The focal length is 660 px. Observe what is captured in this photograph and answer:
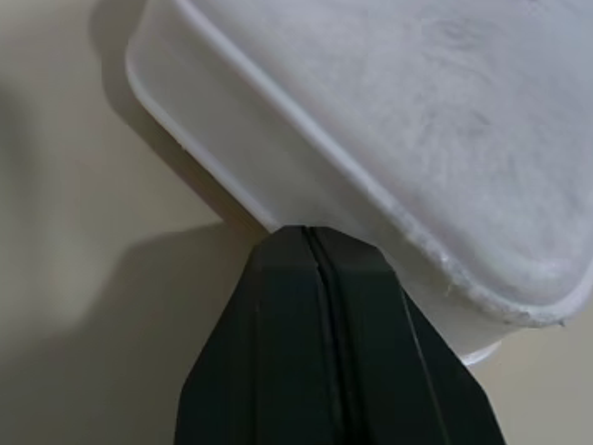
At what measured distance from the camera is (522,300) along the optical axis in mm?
90

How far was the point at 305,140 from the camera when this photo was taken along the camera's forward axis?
9.1cm

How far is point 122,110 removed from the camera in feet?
0.386

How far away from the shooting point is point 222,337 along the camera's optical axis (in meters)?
0.070

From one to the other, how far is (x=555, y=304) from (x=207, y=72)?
5.9cm

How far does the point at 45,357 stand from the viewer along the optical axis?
0.091 m

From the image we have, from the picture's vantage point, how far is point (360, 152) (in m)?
0.090

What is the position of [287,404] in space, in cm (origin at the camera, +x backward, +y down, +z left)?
(-6.1, 1.7, 0.1)

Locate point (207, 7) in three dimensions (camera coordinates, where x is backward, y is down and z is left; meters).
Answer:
(-0.094, -0.031, 0.013)

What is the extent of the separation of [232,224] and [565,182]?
0.056 metres

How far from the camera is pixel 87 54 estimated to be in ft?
0.394

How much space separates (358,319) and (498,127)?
5.1 centimetres

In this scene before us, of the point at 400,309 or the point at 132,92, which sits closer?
the point at 400,309

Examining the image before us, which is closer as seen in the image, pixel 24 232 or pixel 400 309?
pixel 400 309

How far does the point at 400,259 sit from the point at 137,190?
47 mm

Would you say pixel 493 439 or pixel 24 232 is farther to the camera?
pixel 24 232

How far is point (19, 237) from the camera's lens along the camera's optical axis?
97mm

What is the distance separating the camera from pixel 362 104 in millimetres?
93

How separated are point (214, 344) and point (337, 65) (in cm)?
4.6

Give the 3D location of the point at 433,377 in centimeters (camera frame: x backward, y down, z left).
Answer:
(-6.5, 1.5, -1.3)

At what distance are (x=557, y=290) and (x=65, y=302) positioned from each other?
0.230 feet
